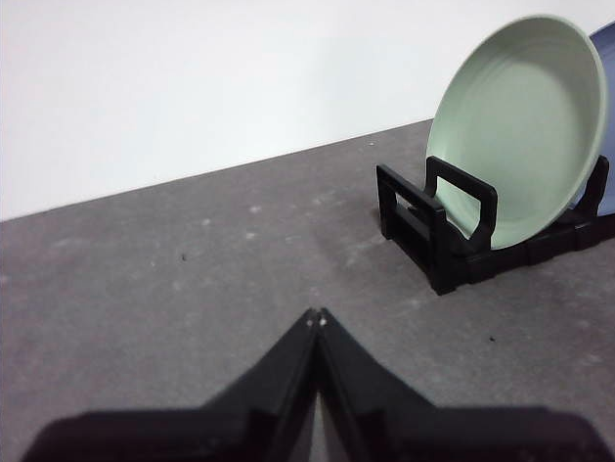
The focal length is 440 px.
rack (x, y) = [441, 227]
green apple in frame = NO
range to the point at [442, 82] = 77.0 cm
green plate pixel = [518, 115]
